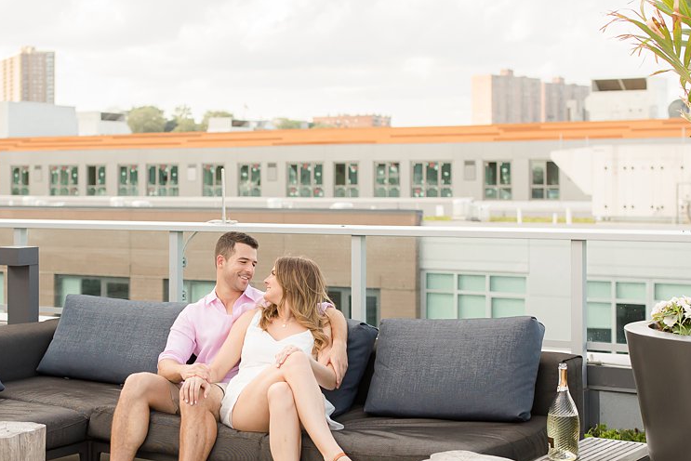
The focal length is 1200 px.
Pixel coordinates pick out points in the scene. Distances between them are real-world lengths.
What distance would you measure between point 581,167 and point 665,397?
47.6m

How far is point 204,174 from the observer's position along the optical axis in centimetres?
6527

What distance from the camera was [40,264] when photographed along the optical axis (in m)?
6.36

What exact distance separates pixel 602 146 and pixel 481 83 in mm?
28049

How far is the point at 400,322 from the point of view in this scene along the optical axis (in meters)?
4.86

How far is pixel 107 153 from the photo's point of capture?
65.5 meters

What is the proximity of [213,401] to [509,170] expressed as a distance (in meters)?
55.6

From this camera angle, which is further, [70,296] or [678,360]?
[70,296]

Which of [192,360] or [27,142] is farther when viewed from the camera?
[27,142]

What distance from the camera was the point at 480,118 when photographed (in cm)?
7766

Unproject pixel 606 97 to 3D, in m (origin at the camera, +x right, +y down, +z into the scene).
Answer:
(12.26, -6.24, 58.02)

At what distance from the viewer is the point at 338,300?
582 cm

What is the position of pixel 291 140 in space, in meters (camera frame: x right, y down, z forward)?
(-2.81, -4.62, 62.42)

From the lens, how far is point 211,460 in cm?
432

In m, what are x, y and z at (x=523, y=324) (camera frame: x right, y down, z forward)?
(0.68, 0.36, 4.65)

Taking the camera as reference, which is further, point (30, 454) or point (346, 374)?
point (346, 374)

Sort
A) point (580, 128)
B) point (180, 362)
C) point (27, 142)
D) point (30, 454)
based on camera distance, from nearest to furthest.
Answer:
point (30, 454), point (180, 362), point (580, 128), point (27, 142)

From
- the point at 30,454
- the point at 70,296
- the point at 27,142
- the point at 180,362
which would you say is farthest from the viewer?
the point at 27,142

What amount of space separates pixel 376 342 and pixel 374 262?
3.54 ft

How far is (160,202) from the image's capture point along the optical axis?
40232 mm

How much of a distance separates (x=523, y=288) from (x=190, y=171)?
60265mm

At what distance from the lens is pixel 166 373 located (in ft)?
14.9

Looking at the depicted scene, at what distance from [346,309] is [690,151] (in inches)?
1750
